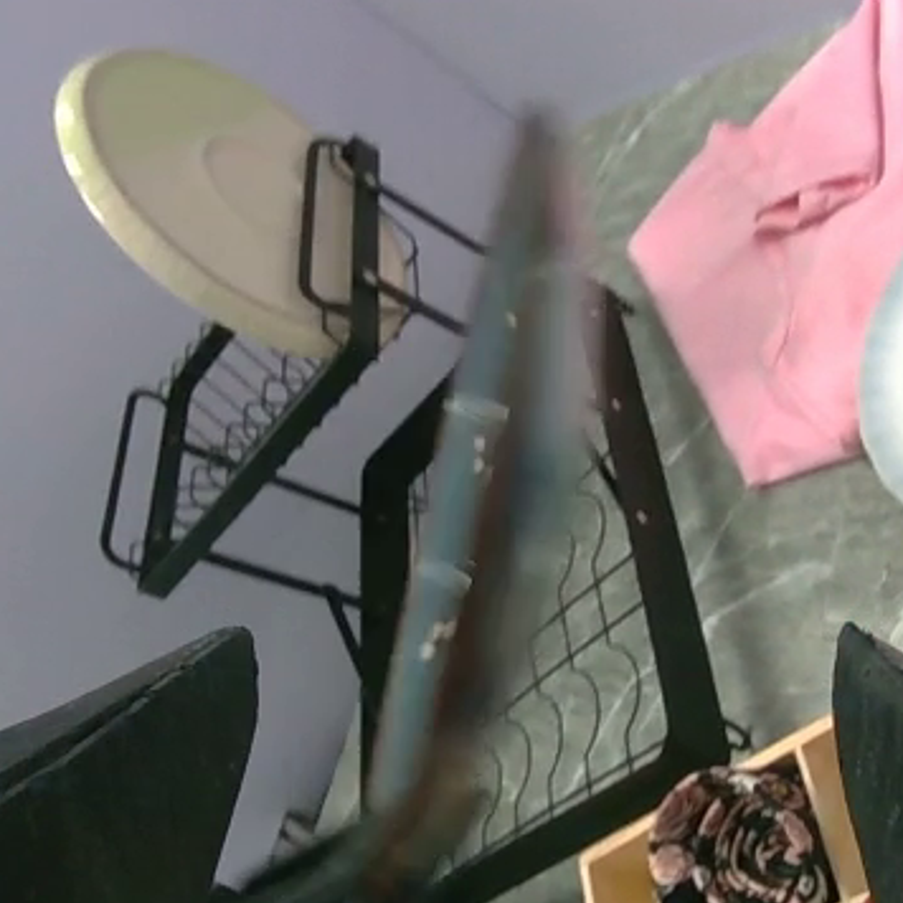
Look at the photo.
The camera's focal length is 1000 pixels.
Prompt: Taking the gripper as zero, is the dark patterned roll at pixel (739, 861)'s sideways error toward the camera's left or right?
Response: right

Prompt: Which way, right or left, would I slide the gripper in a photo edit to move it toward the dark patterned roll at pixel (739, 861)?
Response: right

